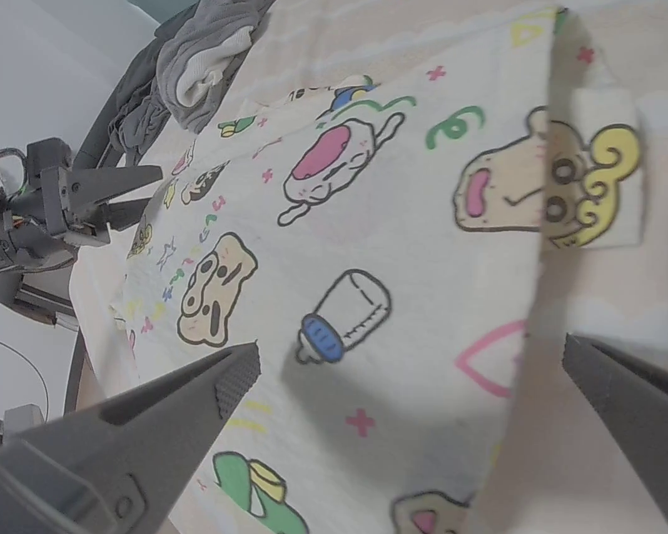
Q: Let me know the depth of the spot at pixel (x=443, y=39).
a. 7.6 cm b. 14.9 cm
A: b
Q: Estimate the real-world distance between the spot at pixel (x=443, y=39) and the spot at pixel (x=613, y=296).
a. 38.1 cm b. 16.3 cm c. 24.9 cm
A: b
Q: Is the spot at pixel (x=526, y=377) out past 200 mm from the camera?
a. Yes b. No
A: b
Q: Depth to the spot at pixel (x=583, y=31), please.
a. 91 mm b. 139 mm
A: a
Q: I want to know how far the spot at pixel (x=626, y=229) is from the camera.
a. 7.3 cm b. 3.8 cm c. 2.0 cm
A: a
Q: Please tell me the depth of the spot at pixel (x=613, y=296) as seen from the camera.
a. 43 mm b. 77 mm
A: b
